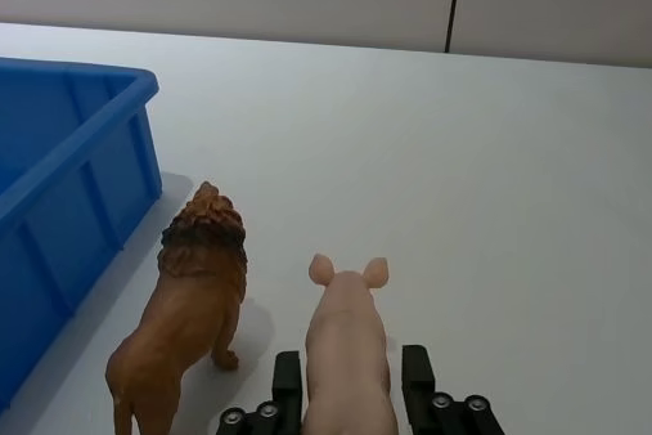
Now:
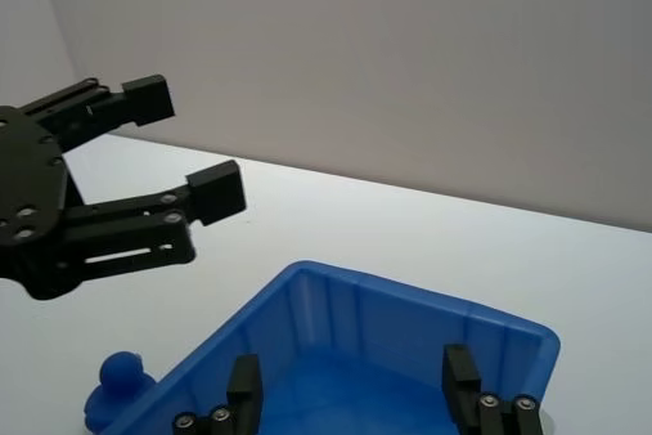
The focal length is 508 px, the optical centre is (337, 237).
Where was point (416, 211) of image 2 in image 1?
[90, 46]
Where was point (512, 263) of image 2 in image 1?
[183, 76]
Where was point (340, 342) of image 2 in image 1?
out of view
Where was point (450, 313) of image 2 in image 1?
[50, 74]
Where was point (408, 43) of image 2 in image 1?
out of view
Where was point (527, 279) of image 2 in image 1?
[195, 87]
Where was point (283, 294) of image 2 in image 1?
out of view
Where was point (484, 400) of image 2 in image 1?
on the gripper
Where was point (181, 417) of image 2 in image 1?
on the gripper
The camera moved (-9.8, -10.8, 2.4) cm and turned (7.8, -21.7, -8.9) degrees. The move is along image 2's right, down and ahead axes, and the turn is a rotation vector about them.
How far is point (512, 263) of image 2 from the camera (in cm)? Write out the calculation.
Match in image 1: (183, 76)
Lens distortion: small
Without the rotation = (183, 76) rotated by (-7.8, 21.7, 8.9) degrees = (401, 148)
Shift in y = 148 - 263 = -115 px
Pixels from centre = 148 - 237 = -89 px
Depth = (focal length × move down - pixels from centre × move ahead) / shift = (508 × (-10.8) - (-89) × 2.4) / (-115) = (-5486.4 - (-213.6)) / (-115) = -5272.8 / (-115) = 45.9 cm
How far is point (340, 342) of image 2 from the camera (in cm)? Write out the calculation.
Match in image 1: out of view, so can't triangulate
Depth ≈ 36.6 cm
